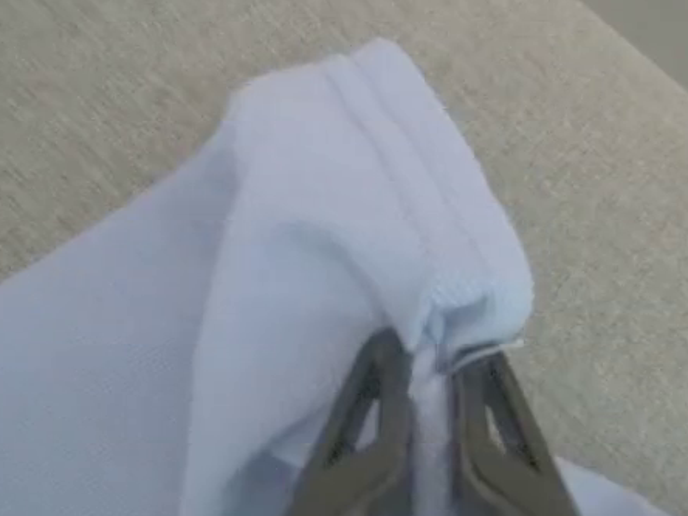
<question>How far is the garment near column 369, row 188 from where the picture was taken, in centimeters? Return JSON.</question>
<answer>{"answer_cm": 11.6}</answer>
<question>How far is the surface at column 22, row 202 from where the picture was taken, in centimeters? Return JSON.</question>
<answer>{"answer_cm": 15.4}</answer>
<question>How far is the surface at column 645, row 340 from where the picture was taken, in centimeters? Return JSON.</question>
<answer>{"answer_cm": 16.7}</answer>
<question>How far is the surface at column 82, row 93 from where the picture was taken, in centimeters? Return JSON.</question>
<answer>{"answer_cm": 16.4}</answer>
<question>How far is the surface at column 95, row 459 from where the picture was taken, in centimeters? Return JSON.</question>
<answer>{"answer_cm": 13.7}</answer>
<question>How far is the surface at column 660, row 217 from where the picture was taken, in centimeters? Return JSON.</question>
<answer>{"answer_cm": 18.2}</answer>
